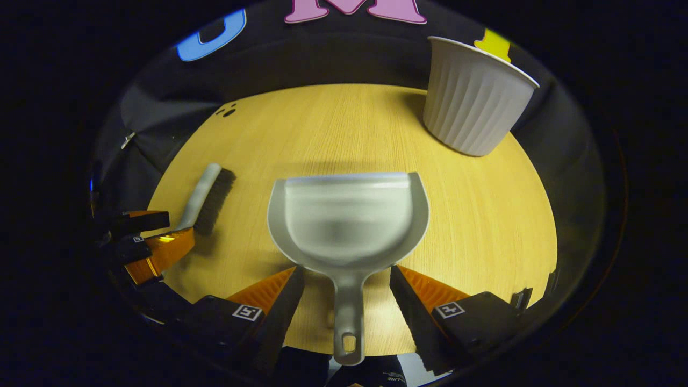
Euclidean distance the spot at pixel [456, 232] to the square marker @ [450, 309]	16 centimeters
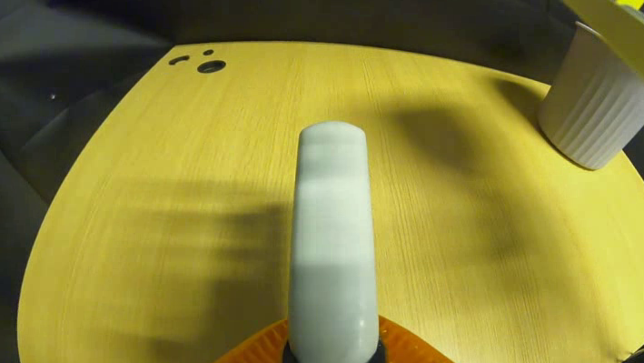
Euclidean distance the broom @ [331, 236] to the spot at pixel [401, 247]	17 centimeters
